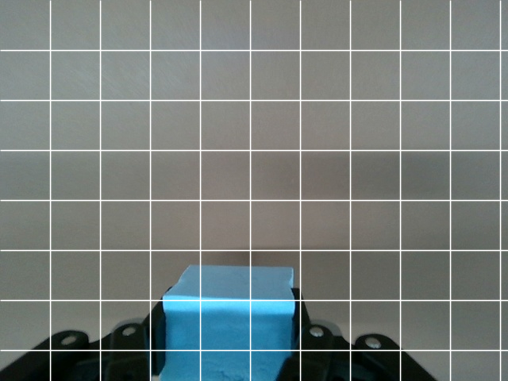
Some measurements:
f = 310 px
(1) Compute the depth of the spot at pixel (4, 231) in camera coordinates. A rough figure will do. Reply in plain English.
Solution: About 24 centimetres.
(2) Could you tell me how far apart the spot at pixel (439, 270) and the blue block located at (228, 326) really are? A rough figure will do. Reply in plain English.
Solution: Best guess: 18 centimetres.
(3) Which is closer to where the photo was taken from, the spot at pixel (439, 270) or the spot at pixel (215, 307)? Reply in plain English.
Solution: The spot at pixel (215, 307) is closer to the camera.
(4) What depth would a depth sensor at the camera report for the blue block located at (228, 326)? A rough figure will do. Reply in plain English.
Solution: Estimated at 13 centimetres.
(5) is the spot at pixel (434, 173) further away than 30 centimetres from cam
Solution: no
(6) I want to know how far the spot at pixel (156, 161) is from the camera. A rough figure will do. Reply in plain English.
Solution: The camera is 22 centimetres from the spot at pixel (156, 161).
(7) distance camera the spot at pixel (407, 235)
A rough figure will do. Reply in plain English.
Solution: 22 centimetres, roughly.
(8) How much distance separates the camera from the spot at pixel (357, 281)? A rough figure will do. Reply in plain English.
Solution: About 23 centimetres.
